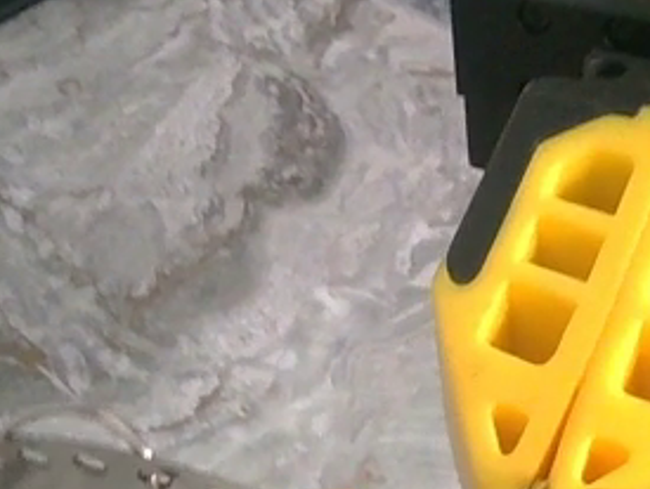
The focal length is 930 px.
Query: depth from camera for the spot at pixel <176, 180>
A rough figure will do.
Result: 52 centimeters
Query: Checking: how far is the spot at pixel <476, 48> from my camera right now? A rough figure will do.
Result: 16 centimeters
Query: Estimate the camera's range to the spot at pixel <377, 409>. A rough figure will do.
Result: 45 centimeters
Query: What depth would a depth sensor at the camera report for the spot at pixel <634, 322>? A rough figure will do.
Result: 12 centimeters
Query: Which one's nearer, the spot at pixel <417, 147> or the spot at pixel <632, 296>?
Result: The spot at pixel <632, 296>
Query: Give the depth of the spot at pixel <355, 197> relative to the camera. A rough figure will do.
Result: 55 centimeters
